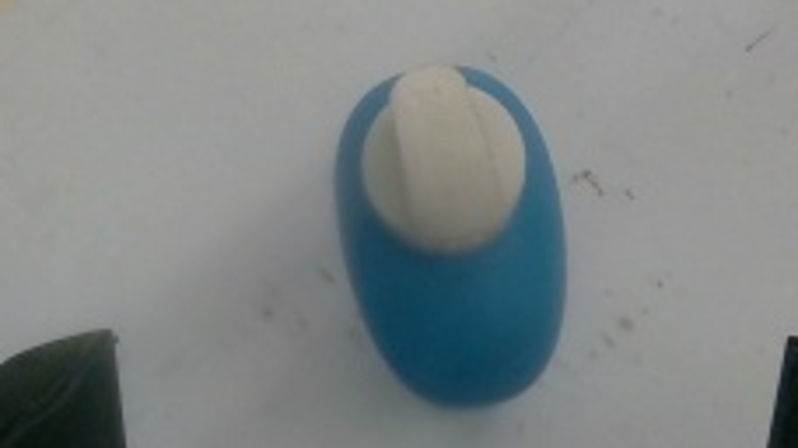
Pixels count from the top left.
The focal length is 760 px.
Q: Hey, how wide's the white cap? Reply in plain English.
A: About 1.2 in.
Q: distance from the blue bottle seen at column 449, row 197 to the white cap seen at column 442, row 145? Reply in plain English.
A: Looks like 0.4 in.
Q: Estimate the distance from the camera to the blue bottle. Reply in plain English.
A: 5.8 in or so.
